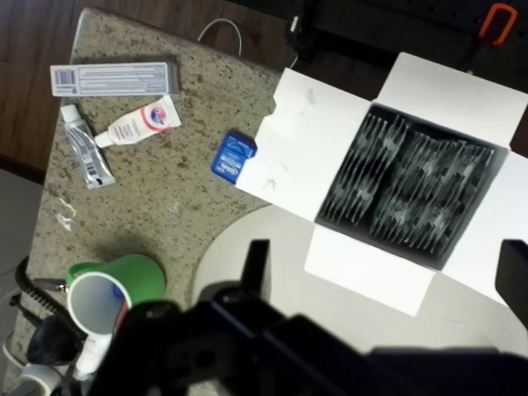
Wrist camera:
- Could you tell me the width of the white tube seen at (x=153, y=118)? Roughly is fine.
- I'd say 3 cm.
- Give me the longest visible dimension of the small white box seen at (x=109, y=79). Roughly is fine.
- Approximately 15 cm.
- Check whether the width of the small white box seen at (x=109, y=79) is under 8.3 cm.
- Yes
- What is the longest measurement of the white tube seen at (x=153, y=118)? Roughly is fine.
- Best guess, 10 cm.
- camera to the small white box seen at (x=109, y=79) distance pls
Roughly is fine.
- Roughly 46 cm.
